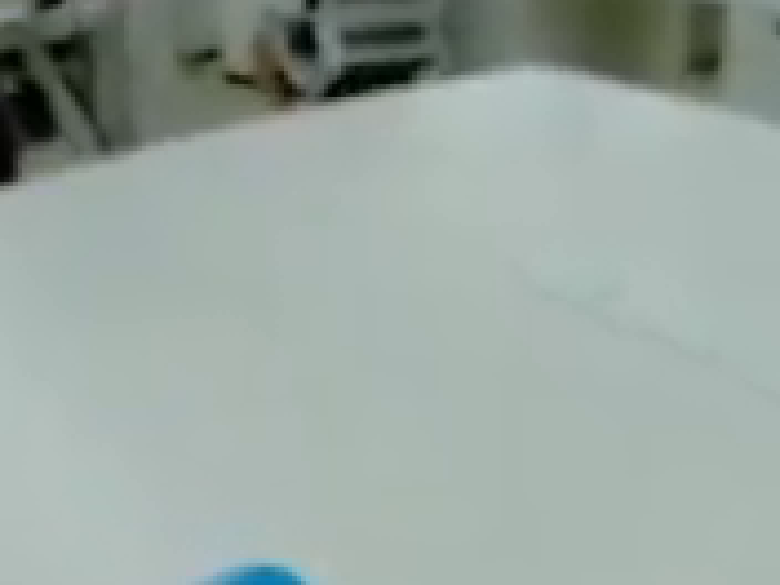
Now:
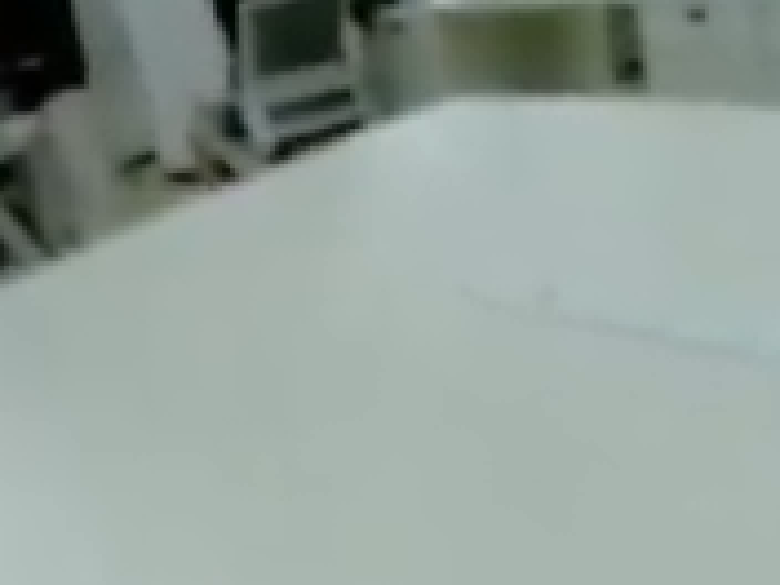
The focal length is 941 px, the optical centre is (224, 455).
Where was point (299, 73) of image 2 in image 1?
[377, 2]
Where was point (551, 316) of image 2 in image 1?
[602, 314]
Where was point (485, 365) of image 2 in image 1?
[533, 350]
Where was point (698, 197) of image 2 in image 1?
[759, 222]
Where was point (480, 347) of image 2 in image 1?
[531, 331]
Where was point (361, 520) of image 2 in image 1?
[396, 481]
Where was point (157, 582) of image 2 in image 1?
[194, 506]
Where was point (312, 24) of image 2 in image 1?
out of view
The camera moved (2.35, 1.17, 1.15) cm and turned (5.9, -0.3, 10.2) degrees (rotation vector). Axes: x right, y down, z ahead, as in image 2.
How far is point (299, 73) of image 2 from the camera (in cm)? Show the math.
Same point in image 1: (377, 2)
Lens distortion: too large to triangulate
Estimated depth ≈ 281.7 cm
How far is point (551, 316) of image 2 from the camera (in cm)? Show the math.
Same point in image 1: (602, 314)
Lens distortion: too large to triangulate
Estimated depth ≈ 49.9 cm
